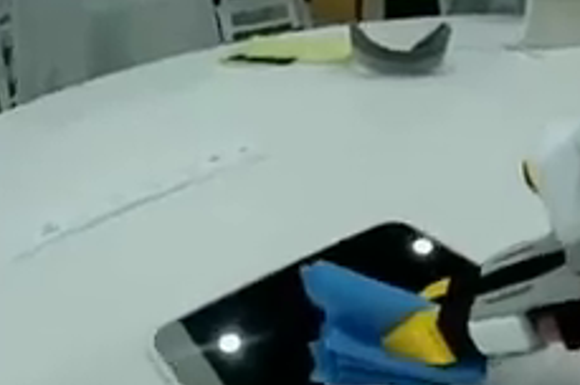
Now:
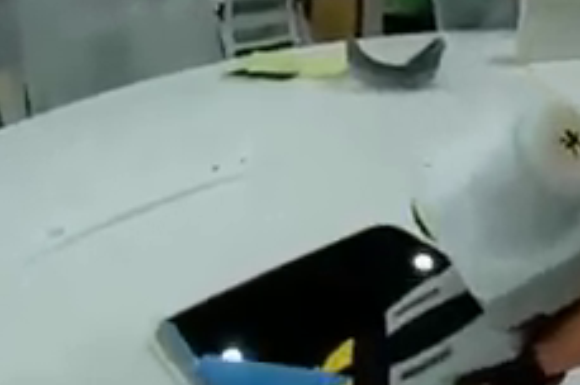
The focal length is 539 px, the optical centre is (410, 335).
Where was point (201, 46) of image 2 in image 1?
[198, 31]
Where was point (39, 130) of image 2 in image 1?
[33, 118]
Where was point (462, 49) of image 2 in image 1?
[468, 34]
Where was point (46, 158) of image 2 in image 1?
[41, 147]
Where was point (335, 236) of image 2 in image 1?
[342, 232]
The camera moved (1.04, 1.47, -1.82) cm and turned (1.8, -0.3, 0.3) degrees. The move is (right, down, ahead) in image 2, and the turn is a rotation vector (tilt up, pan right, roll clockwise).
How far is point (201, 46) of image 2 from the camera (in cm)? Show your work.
In image 1: (198, 31)
Lens distortion: too large to triangulate
Depth by eye ~ 102.7 cm
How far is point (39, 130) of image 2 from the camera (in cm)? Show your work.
In image 1: (33, 118)
Lens distortion: too large to triangulate
Depth by eye ~ 72.2 cm
